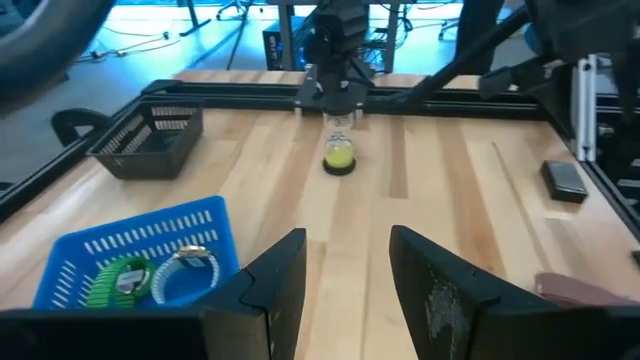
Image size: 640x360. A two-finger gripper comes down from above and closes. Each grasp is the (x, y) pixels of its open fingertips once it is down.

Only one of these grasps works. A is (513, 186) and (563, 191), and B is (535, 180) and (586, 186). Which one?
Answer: B

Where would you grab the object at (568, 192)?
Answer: [[529, 180], [588, 179]]

